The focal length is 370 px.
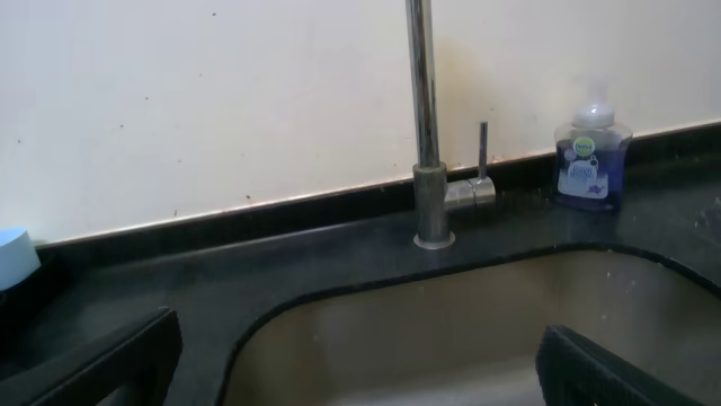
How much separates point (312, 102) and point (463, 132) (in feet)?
0.699

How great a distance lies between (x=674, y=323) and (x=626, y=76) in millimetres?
341

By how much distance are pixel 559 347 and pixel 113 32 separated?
53.2cm

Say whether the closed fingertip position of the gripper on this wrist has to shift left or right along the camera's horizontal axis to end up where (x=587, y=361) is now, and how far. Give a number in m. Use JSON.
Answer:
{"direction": "right", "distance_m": 0.049}

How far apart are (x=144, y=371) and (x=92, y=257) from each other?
545 mm

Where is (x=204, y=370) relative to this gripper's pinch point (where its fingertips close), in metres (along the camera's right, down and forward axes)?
(-0.135, 0.109, 0.224)

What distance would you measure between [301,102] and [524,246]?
1.060ft

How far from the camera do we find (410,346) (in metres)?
0.425

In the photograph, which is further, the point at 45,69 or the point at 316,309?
the point at 45,69

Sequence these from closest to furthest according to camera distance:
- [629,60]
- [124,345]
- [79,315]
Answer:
[124,345]
[79,315]
[629,60]

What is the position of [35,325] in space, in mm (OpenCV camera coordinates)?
(-377, 138, 427)

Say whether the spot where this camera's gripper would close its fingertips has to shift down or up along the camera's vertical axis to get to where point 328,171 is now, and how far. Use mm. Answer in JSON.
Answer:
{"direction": "up", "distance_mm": 83}

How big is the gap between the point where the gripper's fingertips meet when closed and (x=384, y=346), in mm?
349

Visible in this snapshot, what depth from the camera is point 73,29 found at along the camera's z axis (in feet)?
1.386

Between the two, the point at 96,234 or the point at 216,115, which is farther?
the point at 96,234

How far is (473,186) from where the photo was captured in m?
0.435

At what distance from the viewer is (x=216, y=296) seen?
0.422 meters

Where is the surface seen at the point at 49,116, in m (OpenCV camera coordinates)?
(-0.386, -0.112, 0.456)

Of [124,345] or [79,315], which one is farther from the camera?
[79,315]

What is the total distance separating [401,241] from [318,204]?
0.432 feet

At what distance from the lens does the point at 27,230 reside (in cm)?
50.9

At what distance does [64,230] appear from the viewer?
514mm

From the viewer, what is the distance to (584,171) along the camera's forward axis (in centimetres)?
47.0

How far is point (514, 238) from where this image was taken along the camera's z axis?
17.07 inches

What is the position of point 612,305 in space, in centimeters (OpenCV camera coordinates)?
(27.4, 10.6, 39.6)

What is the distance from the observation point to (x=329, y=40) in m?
0.452

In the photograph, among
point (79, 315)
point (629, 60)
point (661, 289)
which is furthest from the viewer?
point (629, 60)
